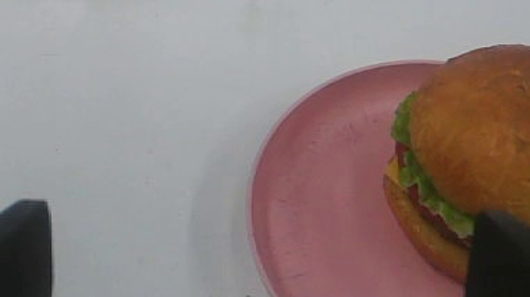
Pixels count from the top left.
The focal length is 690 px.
| the pink round plate at (331, 225) distance along gripper axis | 9.0 inches |
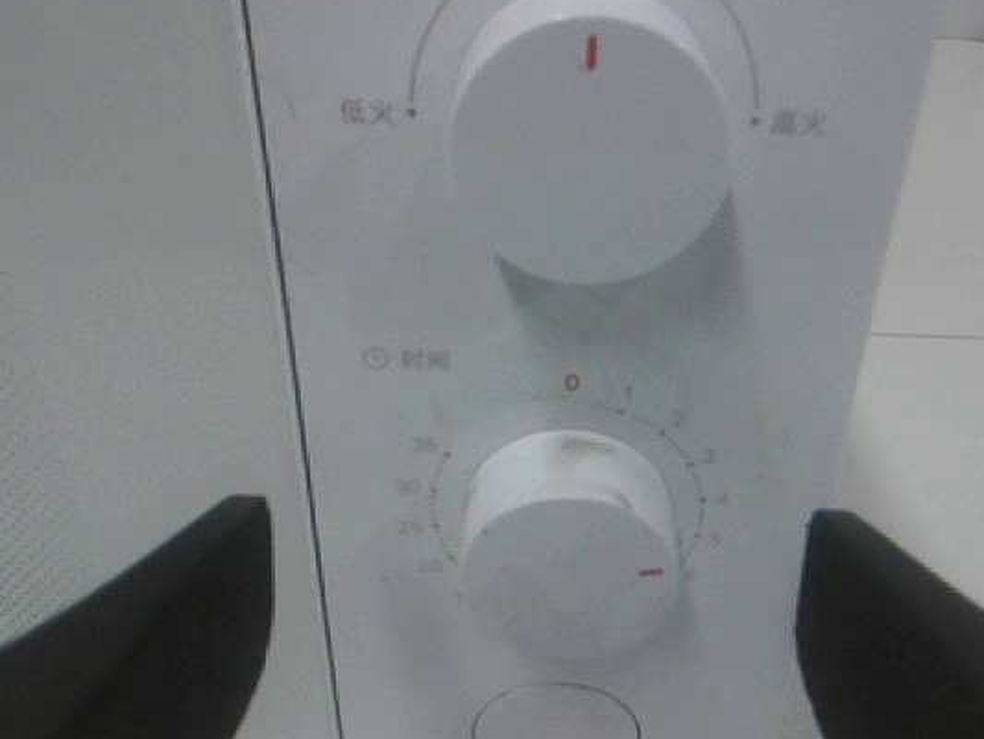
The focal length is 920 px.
| the round white timer dial at (565, 547) distance along gripper axis | 1.0 inches |
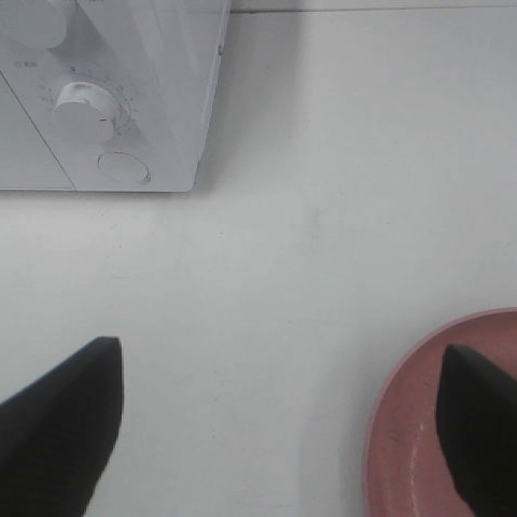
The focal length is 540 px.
| the pink plate at (408, 430) distance along gripper axis | 6.2 inches |
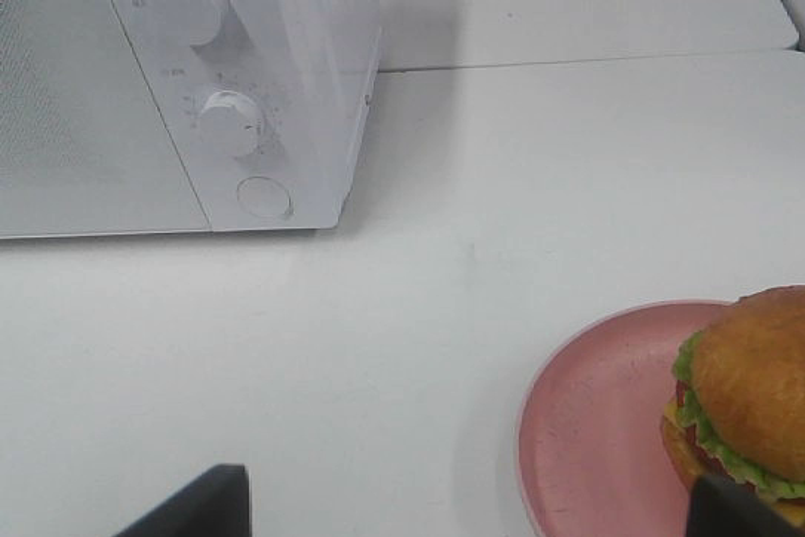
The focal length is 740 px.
| the microwave at (148, 119) distance along gripper axis | 15.3 inches |
